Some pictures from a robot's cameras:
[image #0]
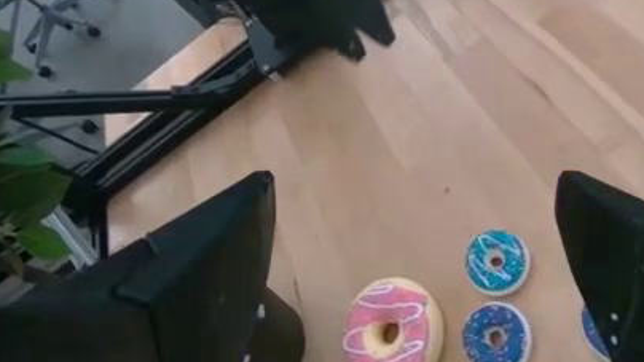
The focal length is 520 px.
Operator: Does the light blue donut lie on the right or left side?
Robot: Right
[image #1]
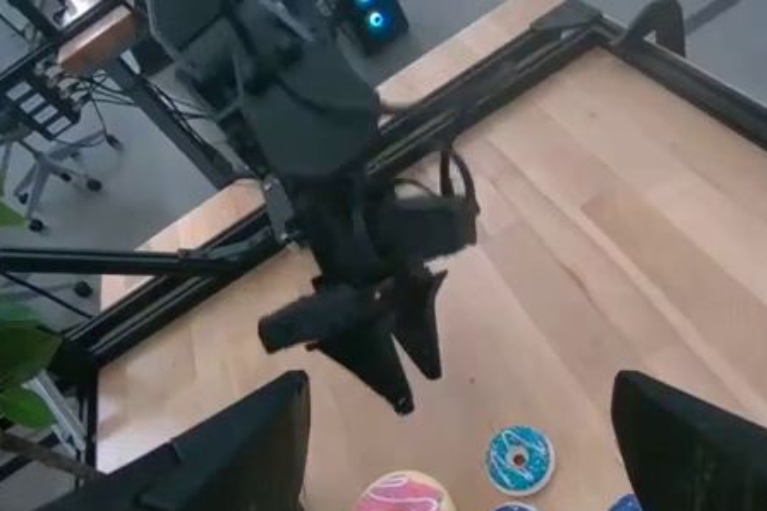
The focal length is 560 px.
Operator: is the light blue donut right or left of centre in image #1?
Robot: Right
